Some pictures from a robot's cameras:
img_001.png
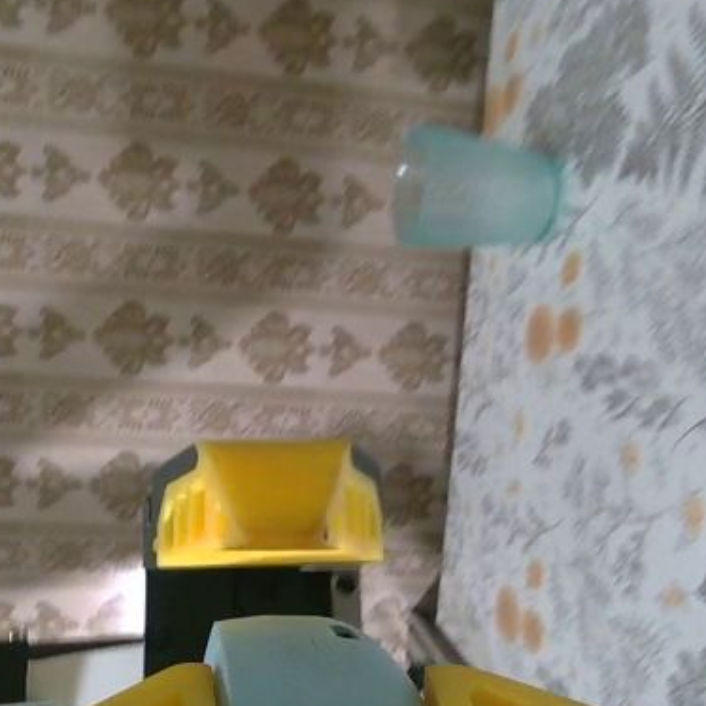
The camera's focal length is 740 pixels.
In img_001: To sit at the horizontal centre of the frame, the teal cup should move left.
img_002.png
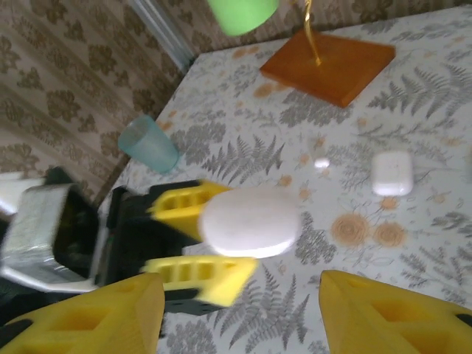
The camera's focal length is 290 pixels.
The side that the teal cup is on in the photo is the left.
